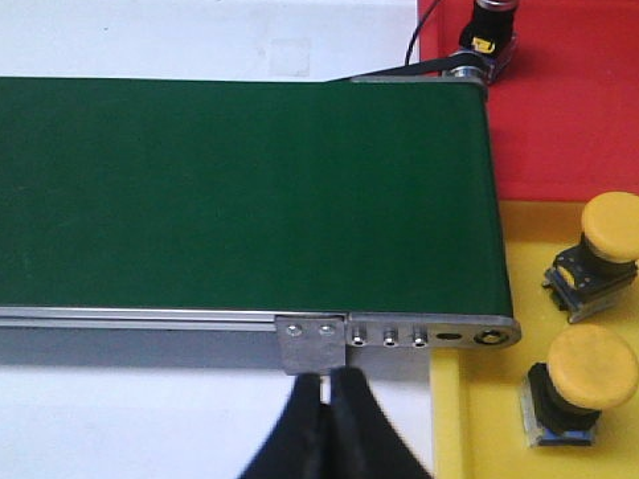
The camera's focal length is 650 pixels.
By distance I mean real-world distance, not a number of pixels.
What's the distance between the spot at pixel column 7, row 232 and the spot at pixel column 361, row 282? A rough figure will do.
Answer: 18 centimeters.
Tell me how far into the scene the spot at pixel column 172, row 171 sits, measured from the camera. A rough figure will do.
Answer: 35 centimeters.
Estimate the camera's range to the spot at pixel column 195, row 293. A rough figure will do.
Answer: 31 centimeters.
